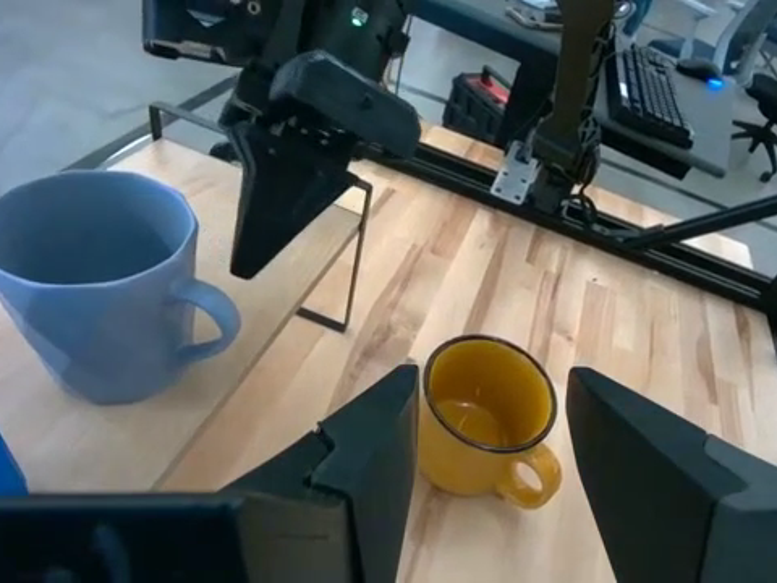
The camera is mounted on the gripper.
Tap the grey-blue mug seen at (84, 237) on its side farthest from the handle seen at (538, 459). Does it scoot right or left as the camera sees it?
Right
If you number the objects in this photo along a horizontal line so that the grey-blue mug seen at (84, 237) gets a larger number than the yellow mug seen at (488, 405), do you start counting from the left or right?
Right
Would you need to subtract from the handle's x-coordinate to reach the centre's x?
Yes
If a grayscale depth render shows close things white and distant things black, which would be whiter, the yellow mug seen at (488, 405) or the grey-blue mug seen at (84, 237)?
The grey-blue mug
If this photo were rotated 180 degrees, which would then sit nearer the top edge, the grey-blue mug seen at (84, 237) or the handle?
The handle
